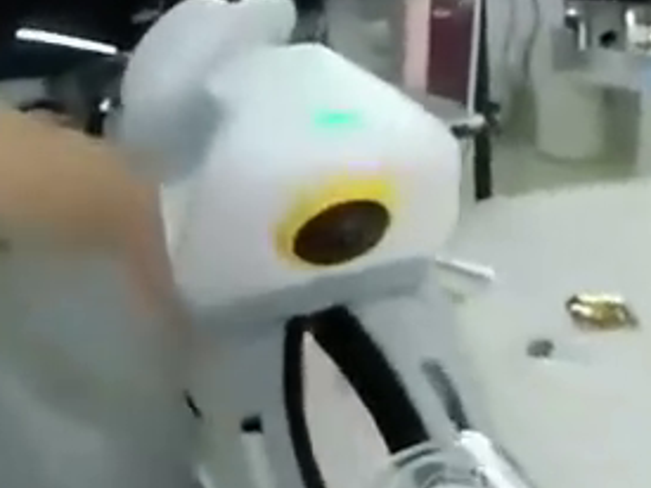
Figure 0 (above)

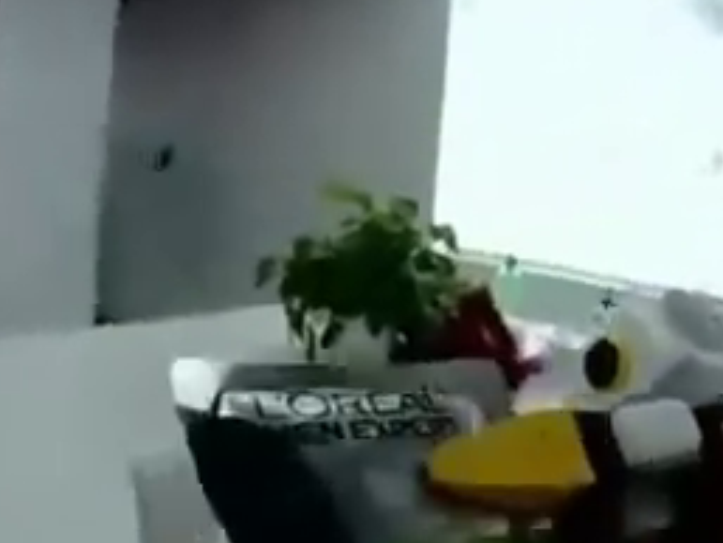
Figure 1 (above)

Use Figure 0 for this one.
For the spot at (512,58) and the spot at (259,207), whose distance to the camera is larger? spot at (512,58)
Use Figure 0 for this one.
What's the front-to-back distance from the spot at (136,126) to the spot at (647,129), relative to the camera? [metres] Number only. 2.418
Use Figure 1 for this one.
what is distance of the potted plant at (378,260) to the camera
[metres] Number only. 1.042
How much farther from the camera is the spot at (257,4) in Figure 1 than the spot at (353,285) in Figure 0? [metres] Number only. 2.963
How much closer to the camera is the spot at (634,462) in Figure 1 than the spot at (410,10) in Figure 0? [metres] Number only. 0.737
